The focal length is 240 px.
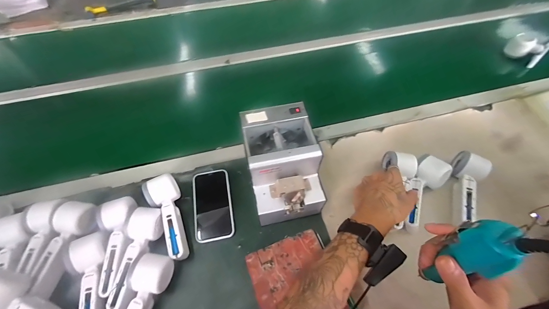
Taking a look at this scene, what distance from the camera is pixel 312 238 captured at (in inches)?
16.81

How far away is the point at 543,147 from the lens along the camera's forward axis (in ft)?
1.92

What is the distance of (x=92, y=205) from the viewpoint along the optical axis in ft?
1.51

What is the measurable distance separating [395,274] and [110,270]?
49.8 cm

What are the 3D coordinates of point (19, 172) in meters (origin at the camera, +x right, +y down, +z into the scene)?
(-1.049, 0.073, 1.002)

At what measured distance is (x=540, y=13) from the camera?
1.00 meters

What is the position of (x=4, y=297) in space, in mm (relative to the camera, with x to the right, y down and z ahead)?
(-395, 210, 356)

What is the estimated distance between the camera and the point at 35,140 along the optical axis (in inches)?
39.62

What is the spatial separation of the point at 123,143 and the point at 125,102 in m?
0.20

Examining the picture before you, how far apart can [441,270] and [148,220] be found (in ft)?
1.46

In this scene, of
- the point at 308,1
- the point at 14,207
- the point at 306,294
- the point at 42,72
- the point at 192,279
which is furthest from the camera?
the point at 308,1

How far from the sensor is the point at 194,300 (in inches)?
16.80

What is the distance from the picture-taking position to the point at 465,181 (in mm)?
483

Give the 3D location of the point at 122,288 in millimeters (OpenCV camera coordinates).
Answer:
(-245, 217, 393)

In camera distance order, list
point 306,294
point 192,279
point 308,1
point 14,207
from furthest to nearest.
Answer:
point 308,1
point 14,207
point 192,279
point 306,294

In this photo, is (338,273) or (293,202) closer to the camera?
(338,273)

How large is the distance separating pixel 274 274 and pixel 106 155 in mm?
1105

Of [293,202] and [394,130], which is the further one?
[394,130]

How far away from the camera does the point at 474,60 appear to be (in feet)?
2.58

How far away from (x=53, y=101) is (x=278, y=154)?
110.7 centimetres

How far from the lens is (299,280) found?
337 millimetres

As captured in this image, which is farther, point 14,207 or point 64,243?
point 14,207

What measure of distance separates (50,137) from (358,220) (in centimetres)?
126.7
